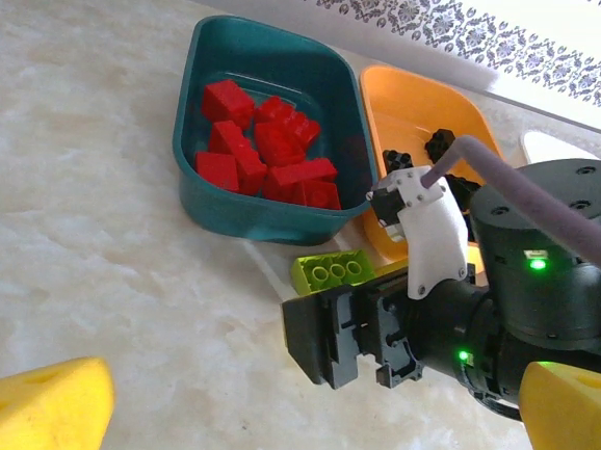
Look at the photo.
Relative to the gripper, the teal tray at pixel (270, 61) is on the left.
The distance from the camera to the teal tray at pixel (270, 61) is 44.7 cm.
Along the tool axis, the lime green lego at pixel (318, 272) sits beyond the tool tip by 21.1 cm.
